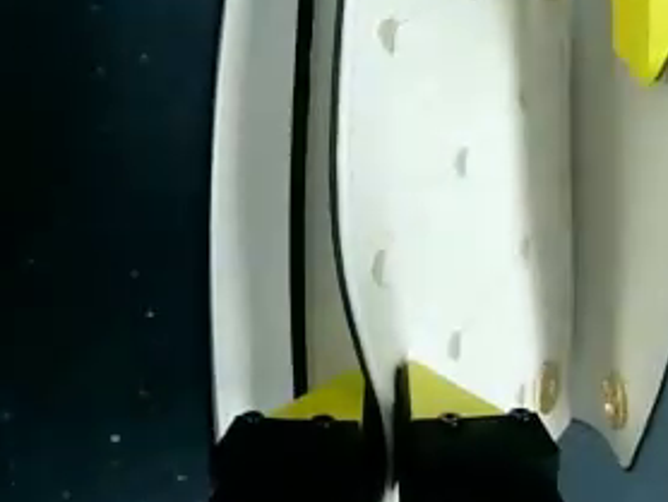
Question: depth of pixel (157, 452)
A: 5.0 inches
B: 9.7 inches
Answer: A

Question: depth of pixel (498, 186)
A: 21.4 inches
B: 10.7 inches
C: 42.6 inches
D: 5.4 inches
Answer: D

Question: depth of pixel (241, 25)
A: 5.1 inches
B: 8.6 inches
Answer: A

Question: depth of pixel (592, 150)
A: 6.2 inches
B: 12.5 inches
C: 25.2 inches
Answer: A

